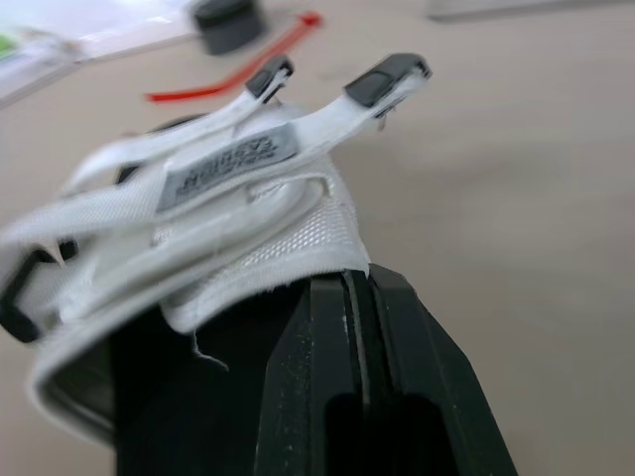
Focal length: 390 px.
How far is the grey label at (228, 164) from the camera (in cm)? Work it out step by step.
Physical span: about 4.1 cm
Opposite edges: (162, 193), (295, 136)
Span in pixels = sqrt((295 - 162)^2 + (193 - 136)^2) = 145 px
Depth = focal length * physical span / span in pixels = 390 * 4.1 / 145 = 11.0 cm
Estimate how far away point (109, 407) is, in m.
0.11
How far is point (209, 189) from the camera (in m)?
0.10
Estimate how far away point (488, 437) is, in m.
0.06
